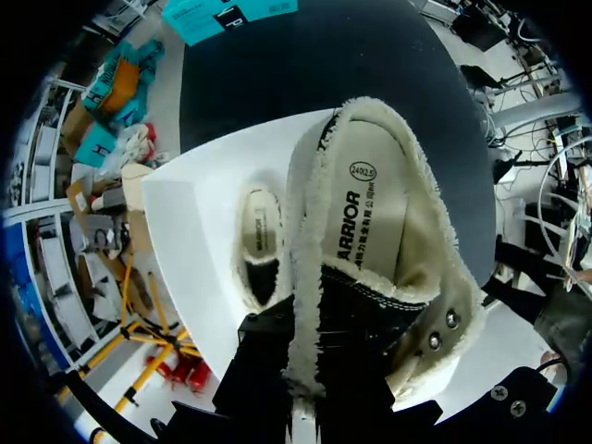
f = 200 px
Pixel (273, 209) lies at roughly 29.1cm from the camera.
Between the white block at (200, 231) and pixel (162, 226), the more distant from the lens is the white block at (200, 231).
Pixel (145, 301) appears at a camera distance of 126.2cm.
